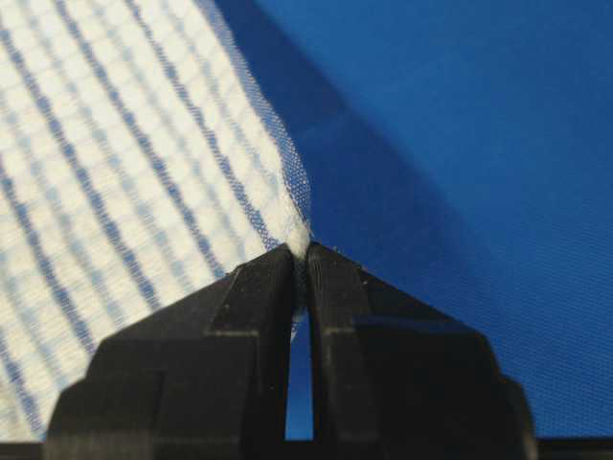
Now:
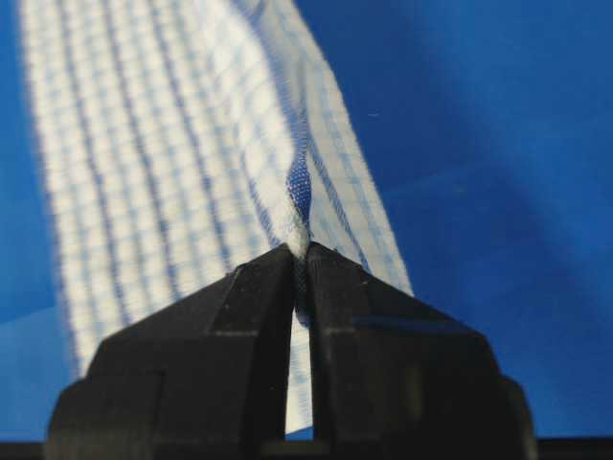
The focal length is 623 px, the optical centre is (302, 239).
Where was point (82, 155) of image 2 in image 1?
out of view
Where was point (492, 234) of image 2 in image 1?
hidden
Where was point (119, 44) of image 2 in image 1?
out of view
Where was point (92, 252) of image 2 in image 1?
out of view
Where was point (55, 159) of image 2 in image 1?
out of view
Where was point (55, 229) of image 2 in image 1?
out of view
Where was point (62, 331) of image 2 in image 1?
out of view
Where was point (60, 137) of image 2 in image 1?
out of view
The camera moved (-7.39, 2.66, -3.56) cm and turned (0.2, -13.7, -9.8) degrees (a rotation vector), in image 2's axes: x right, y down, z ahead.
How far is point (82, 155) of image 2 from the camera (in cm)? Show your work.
Match in image 1: out of view, so can't triangulate
Depth ≈ 31.2 cm
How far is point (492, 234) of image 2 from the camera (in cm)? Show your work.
Match in image 1: hidden, so can't triangulate
Depth ≈ 25.6 cm
